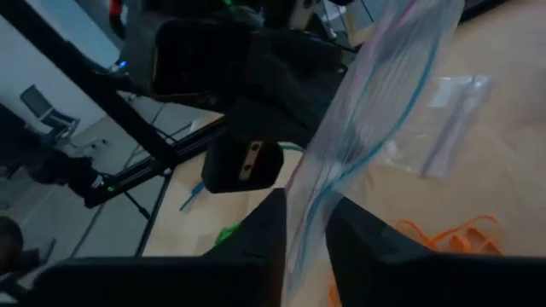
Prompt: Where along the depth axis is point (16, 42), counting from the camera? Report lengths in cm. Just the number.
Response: 325.0

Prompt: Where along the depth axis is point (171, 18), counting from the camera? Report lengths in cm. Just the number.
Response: 13.9

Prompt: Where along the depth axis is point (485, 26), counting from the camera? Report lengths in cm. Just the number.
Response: 40.4

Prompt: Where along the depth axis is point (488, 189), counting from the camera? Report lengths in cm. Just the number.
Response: 24.5

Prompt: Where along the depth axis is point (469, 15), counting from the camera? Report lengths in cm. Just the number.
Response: 43.7

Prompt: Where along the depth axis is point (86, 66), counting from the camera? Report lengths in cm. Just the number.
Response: 47.6

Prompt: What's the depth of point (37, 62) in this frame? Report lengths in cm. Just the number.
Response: 337.2

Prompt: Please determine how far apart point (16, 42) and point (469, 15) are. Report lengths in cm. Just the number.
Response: 453.2

